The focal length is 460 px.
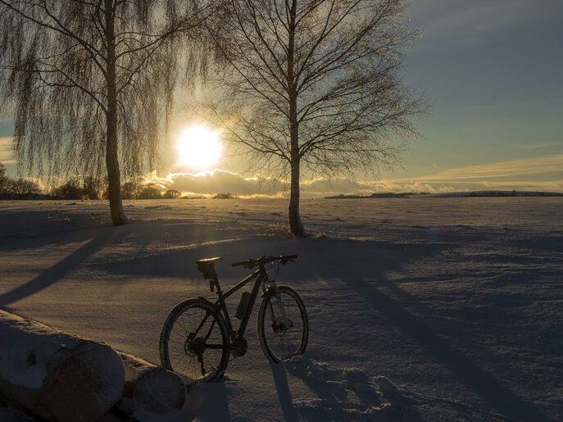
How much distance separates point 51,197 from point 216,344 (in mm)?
43100

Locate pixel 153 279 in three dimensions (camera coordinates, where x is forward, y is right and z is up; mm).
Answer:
(8957, -2380, -1271)

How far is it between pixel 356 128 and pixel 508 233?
17.6 ft

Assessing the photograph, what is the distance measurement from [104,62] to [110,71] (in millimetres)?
476

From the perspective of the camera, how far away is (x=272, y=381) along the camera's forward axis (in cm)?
441

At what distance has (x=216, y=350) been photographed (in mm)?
4506

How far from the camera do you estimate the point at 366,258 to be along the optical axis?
33.6ft

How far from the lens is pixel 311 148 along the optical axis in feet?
41.6

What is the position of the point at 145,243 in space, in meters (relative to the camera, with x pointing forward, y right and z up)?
(12.55, -3.56, -0.85)

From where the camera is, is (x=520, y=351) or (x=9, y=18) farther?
(x=9, y=18)

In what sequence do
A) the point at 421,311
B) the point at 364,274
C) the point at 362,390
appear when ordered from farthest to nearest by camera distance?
the point at 364,274
the point at 421,311
the point at 362,390

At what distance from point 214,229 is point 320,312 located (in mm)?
8049

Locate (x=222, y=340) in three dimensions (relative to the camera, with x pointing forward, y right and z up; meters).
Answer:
(4.41, -0.54, -1.20)

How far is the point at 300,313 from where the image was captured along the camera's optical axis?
505cm

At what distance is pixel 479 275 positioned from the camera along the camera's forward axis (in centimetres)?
811

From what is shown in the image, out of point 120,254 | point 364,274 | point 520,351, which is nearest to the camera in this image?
point 520,351

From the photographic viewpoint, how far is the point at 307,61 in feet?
39.9

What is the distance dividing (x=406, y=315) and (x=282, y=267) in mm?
3897

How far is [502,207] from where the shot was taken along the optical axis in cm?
2416

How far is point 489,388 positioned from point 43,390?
3662 millimetres

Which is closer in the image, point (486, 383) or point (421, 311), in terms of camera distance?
point (486, 383)

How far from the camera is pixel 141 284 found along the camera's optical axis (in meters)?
8.54
